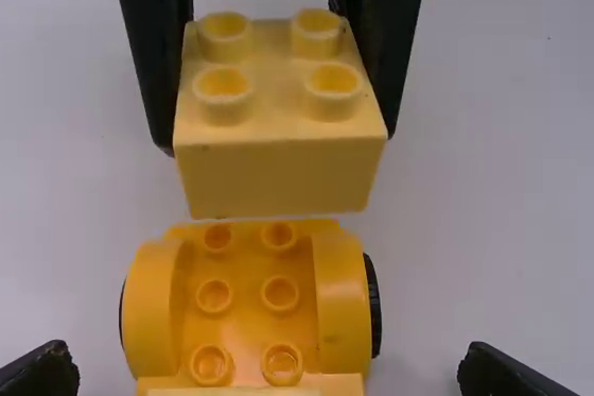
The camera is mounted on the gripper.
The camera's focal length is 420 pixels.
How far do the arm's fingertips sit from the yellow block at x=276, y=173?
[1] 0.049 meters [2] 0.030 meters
1
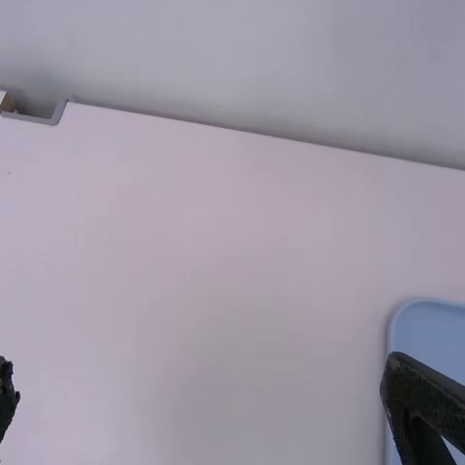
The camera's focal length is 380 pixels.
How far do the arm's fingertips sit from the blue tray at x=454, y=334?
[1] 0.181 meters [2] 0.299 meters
2
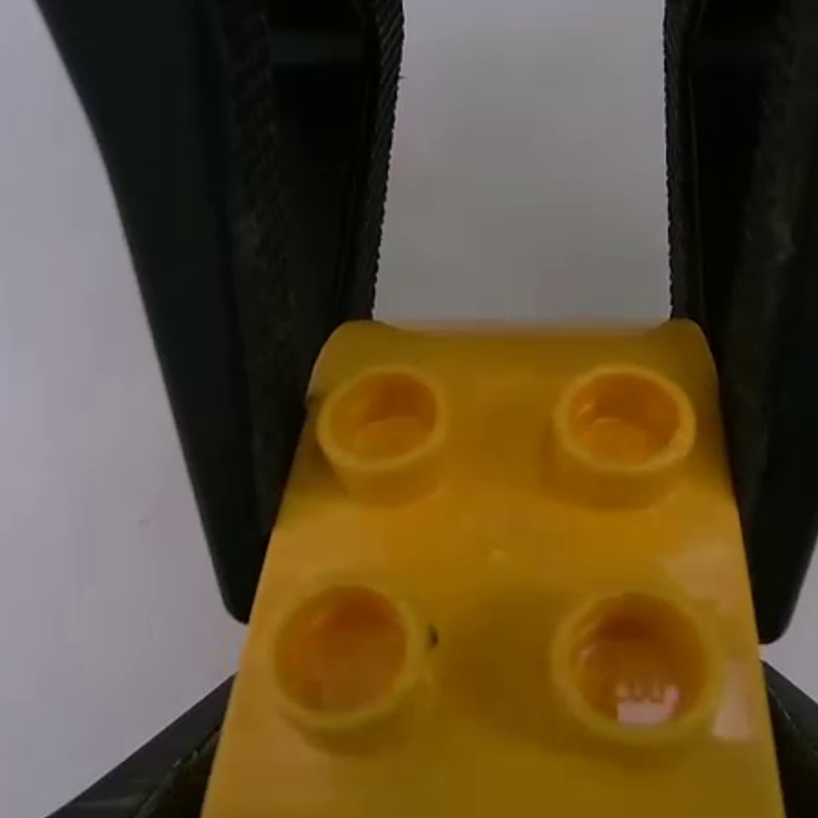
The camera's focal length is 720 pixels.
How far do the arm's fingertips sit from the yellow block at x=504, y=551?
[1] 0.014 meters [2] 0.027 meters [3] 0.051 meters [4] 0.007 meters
3
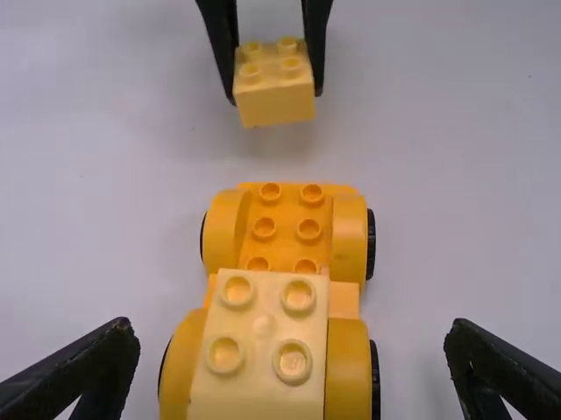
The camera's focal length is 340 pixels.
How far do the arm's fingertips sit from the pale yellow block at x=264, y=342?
0.010 meters
